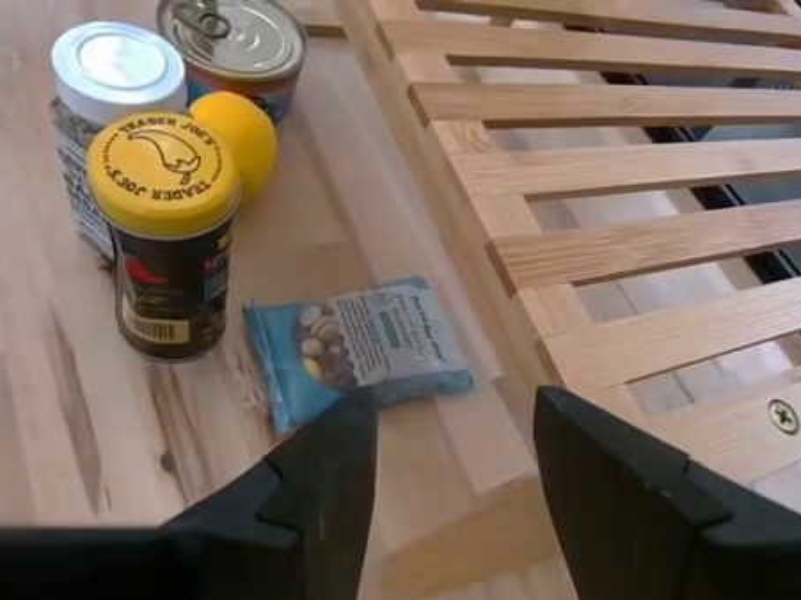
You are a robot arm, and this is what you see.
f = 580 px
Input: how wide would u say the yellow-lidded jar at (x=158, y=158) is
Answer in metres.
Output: 0.041 m
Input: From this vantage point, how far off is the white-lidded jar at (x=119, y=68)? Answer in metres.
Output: 0.209 m
